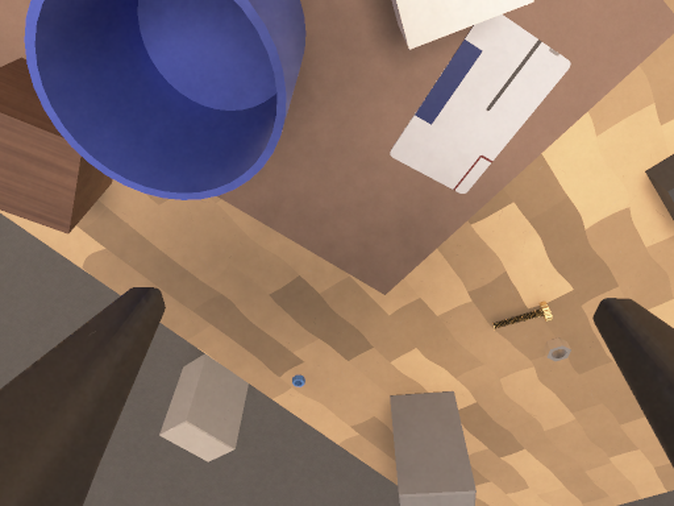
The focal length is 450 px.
Question: Are the camera and the card at (479, 103) separated by more than 20 cm? Return JSON.
Answer: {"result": true}

Question: Are the camera and the block at (40, 160) separated by more than 10 cm? Return JSON.
Answer: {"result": true}

Question: Are the camera and the spot at pixel (166, 384) separated by more than 400 cm? Return JSON.
Answer: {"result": false}

Question: Are the camera and the bolt at (527, 316) separated by more than 20 cm? Return JSON.
Answer: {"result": true}

Question: Are the camera and the nut at (298, 381) separated by more than 20 cm? Return JSON.
Answer: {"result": true}

Question: Are the camera and the mug at (167, 86) separated by more than 50 cm? Return JSON.
Answer: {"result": false}

